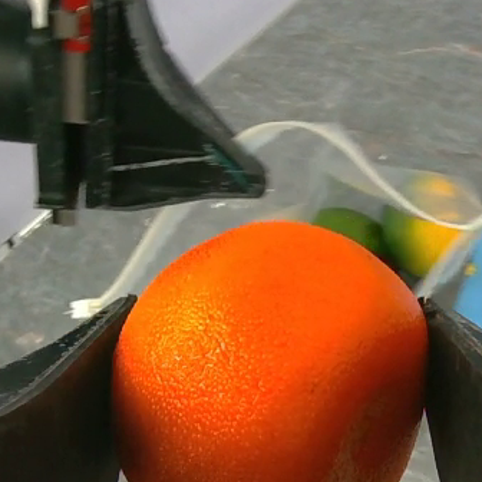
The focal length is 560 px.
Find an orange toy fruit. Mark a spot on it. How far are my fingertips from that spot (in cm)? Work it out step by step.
Where the fingertips would meet: pixel (278, 304), depth ~ 14.9 cm
Orange toy fruit: pixel (273, 390), depth ~ 9.9 cm
Ahead = object depth - fingertip depth = 9.9 - 14.9 = -5.0 cm
Right of the fingertips ~ 0.0 cm
Down from the fingertips ~ 1.0 cm
Total distance = sqrt(ahead**2 + right**2 + down**2) = sqrt((-5.0)**2 + 0.0**2 + 1.0**2) = 5.1 cm
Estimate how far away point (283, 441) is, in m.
0.098
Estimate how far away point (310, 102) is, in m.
0.609
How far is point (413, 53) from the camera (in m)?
0.591
